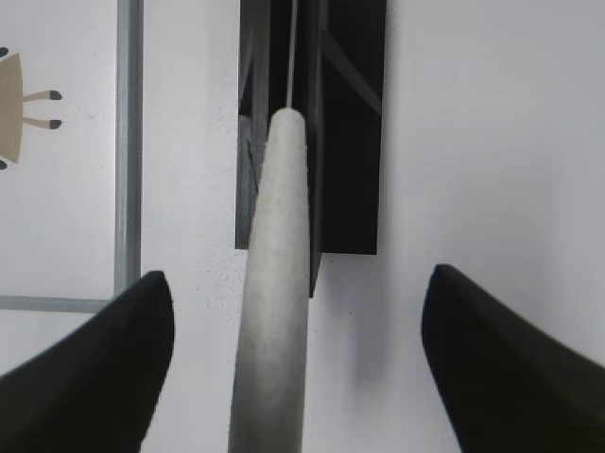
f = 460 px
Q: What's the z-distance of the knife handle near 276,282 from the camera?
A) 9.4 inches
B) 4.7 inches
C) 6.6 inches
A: B)
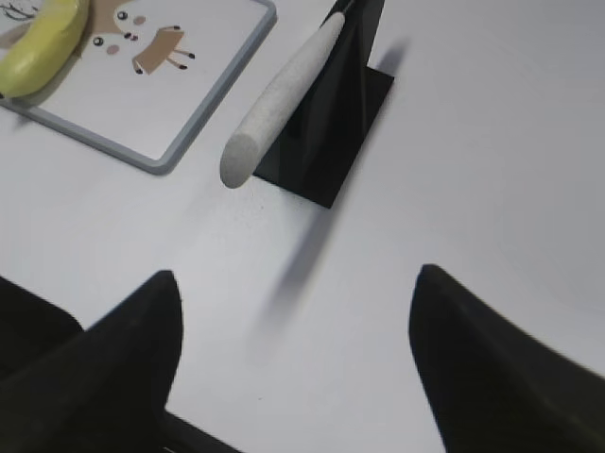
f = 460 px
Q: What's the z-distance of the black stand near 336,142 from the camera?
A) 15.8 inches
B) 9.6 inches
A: A)
